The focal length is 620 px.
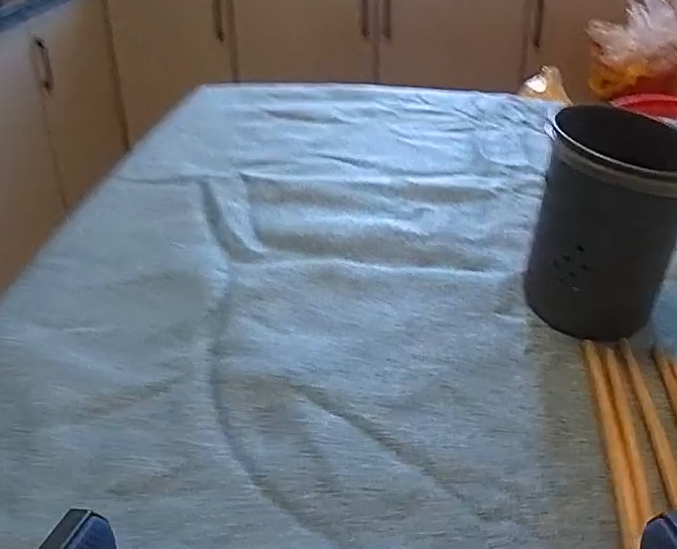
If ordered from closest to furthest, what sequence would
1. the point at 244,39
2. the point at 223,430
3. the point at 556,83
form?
the point at 223,430 → the point at 556,83 → the point at 244,39

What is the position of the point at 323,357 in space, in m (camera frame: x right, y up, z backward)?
(-0.007, -0.039, -0.293)

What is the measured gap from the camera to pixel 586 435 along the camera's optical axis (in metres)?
0.25

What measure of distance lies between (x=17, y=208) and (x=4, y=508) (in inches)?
46.74

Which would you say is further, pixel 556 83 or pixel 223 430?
pixel 556 83

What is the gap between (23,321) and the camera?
31.7 cm

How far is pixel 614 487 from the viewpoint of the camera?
22.5 centimetres

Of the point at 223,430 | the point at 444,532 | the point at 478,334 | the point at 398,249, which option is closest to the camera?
the point at 444,532

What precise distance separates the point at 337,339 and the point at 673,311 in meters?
0.19

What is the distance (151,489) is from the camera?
0.23 meters

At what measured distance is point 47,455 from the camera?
0.792 feet

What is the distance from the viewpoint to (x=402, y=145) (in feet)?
1.64

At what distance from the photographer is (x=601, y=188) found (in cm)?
25.7

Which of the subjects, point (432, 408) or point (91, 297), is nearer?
point (432, 408)

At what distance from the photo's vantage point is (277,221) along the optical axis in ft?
1.31

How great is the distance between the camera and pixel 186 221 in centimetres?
40.3

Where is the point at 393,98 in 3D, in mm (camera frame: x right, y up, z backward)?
(53, 175, -593)

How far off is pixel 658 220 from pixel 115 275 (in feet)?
0.97

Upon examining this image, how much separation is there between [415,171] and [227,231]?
0.15m

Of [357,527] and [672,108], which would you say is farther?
[672,108]

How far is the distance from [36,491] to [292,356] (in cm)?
13.5

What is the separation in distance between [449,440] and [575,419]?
6.0cm

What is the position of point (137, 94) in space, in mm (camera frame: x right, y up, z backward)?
(-568, 516, -1640)
